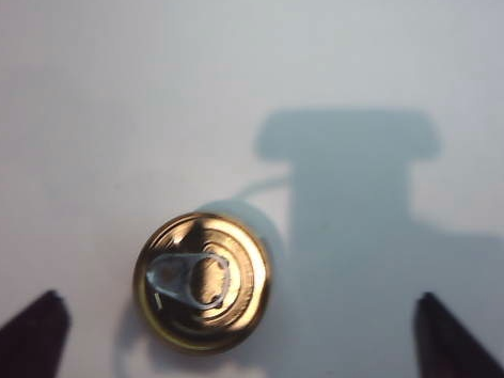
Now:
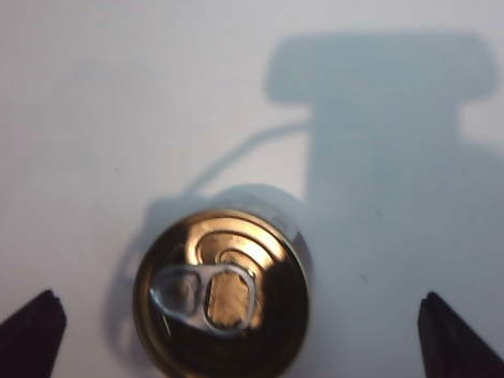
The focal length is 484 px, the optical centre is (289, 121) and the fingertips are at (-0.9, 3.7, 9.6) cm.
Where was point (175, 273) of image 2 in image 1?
[167, 259]
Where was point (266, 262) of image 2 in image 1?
[239, 253]
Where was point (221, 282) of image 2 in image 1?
[203, 266]
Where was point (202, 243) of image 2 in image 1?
[190, 237]
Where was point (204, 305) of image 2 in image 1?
[189, 284]
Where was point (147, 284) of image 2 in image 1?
[145, 267]
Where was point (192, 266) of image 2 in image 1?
[181, 254]
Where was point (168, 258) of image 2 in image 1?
[162, 248]
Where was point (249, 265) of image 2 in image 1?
[225, 255]
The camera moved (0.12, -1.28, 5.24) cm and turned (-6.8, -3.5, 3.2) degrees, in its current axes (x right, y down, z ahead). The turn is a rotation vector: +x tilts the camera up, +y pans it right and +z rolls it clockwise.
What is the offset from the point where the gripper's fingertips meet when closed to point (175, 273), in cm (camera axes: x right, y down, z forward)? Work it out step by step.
Match in image 1: (167, 259)
Lens distortion: small
With the camera's turn undone = (167, 259) rotated by (6.8, 3.5, -3.2) degrees = (207, 203)
Shift in y = 203 - 273 = -70 px
Pixels from centre = 203 - 121 = 82 px
Depth = (focal length × move down - pixels from centre × move ahead) / shift = (484 × (-1.28) - 82 × 5.24) / (-70) = (-619.52 - 429.68) / (-70) = -1049.2 / (-70) = 15.0 cm
Right of the camera = (x - centre x) × depth / focal length = (175 - 289) × 15.0 / 484 = -3.5 cm
Down from the camera = (y - centre y) × depth / focal length = (273 - 121) × 15.0 / 484 = 4.7 cm
Offset = (right, down, depth) - fingertips = (-3.5, 4.7, 15.0) - (-0.9, 3.7, 9.6) = (-2.6, 1.0, 5.4) cm
Is that point where the fingertips would close? no
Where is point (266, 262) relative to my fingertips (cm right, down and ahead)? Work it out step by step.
Match in image 1: (239, 253)
Lens distortion: small
With the camera's turn undone = (239, 253) rotated by (6.8, 3.5, -3.2) degrees = (275, 194)
Shift in y = 194 - 262 = -68 px
Pixels from centre = 194 - 121 = 73 px
Depth = (focal length × move down - pixels from centre × move ahead) / shift = (484 × (-1.28) - 73 × 5.24) / (-68) = (-619.52 - 382.52) / (-68) = -1002.04 / (-68) = 14.7 cm
Right of the camera = (x - centre x) × depth / focal length = (266 - 289) × 14.7 / 484 = -0.7 cm
Down from the camera = (y - centre y) × depth / focal length = (262 - 121) × 14.7 / 484 = 4.3 cm
Offset = (right, down, depth) - fingertips = (-0.7, 4.3, 14.7) - (-0.9, 3.7, 9.6) = (0.2, 0.6, 5.1) cm
Is that point where the fingertips would close? no
